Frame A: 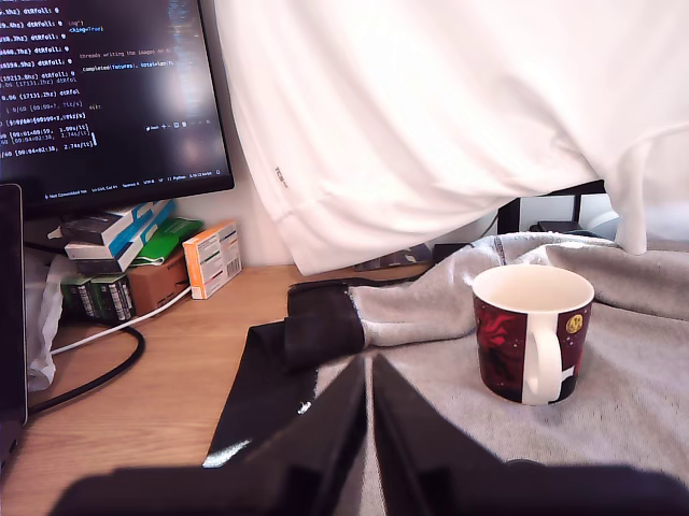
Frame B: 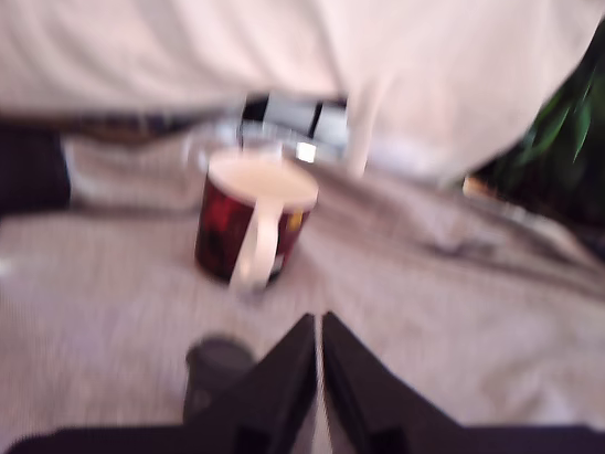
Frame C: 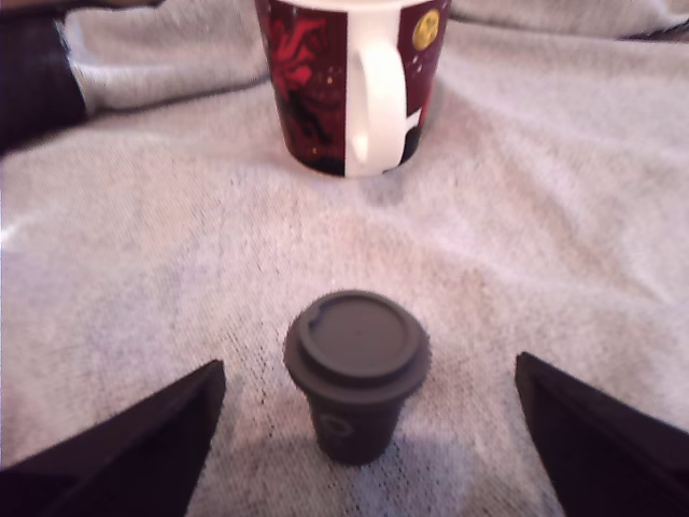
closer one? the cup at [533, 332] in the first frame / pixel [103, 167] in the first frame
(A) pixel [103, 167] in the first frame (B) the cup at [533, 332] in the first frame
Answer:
(B)
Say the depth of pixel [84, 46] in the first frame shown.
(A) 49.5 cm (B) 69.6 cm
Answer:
(A)
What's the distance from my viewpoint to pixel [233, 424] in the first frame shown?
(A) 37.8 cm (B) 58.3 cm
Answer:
(A)
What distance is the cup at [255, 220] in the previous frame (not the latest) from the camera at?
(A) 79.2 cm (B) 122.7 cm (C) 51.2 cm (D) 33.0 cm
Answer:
(D)
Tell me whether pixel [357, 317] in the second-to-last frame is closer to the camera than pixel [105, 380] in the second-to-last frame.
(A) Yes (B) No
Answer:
(B)
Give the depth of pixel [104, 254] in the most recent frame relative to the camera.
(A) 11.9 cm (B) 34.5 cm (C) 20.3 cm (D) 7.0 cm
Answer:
(C)
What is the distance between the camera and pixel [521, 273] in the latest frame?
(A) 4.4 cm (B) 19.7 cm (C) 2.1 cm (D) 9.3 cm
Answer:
(B)
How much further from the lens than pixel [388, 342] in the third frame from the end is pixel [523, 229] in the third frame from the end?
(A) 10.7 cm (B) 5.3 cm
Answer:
(A)
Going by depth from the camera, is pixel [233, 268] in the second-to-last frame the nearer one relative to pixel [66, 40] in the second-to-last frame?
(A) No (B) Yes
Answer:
(B)
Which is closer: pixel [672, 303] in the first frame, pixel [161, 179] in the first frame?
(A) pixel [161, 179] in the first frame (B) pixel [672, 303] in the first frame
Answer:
(B)
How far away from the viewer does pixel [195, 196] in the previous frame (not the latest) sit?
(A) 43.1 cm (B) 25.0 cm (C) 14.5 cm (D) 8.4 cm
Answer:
(A)
